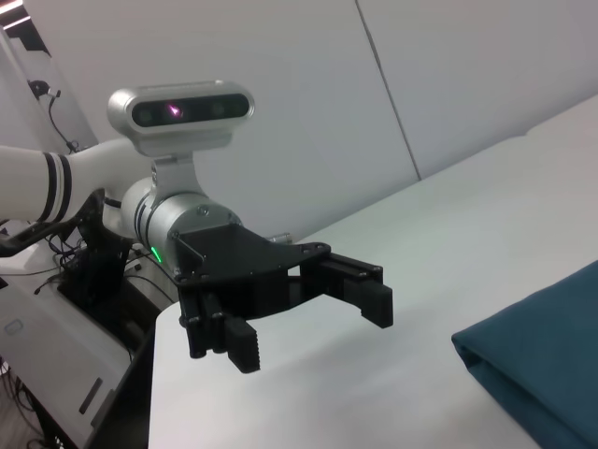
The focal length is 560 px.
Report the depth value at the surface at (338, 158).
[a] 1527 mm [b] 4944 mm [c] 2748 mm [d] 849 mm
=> d
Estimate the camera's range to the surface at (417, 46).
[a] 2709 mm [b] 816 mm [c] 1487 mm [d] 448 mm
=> b
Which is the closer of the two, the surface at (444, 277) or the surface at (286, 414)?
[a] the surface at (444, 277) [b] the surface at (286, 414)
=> b
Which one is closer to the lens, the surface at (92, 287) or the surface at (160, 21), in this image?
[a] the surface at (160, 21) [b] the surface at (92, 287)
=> a
